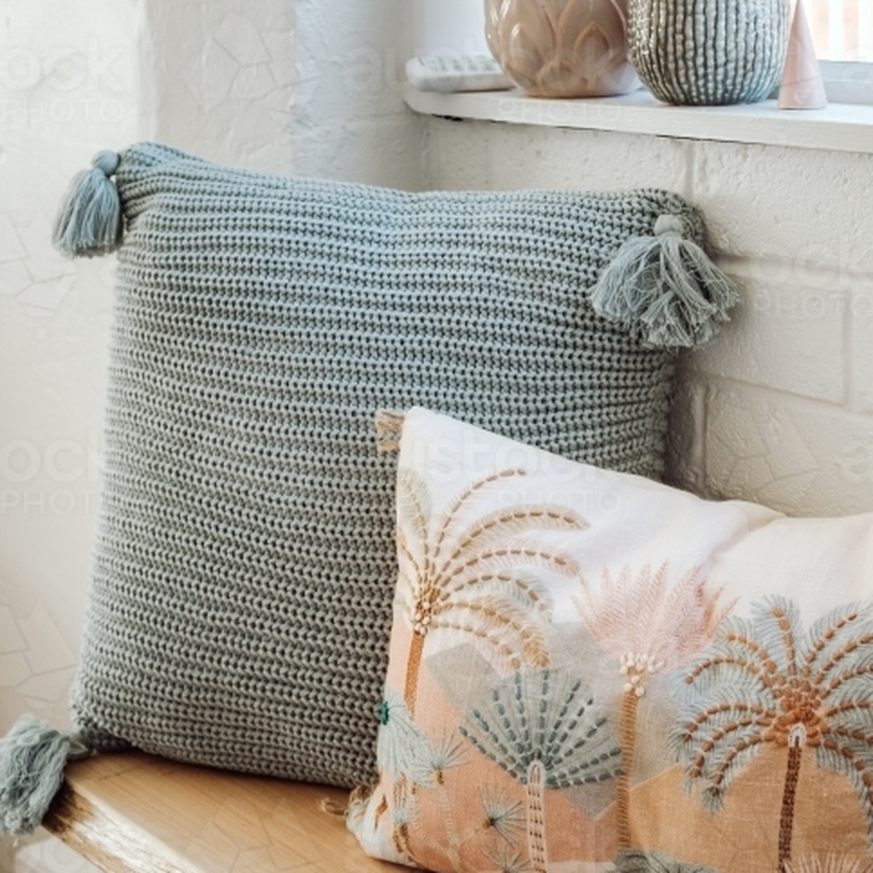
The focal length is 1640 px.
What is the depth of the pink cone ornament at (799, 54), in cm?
106.8
